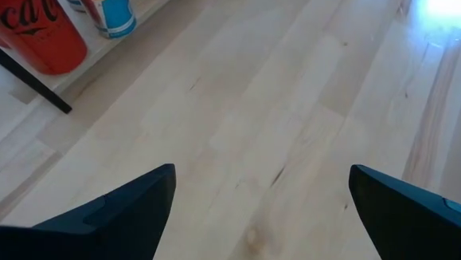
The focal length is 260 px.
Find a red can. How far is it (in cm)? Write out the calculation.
Location: (24, 15)
Opposite edges: (5, 41), (59, 4)
Apparent span = √((59 − 5)² + (41 − 4)²) = 65 px
Real span ≈ 6.3 cm
Distance = focal length × real span / apparent span = 260 × 6.3 / 65 = 25.2 cm
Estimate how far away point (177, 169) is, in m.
0.32
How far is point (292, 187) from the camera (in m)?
0.32
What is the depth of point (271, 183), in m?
0.32
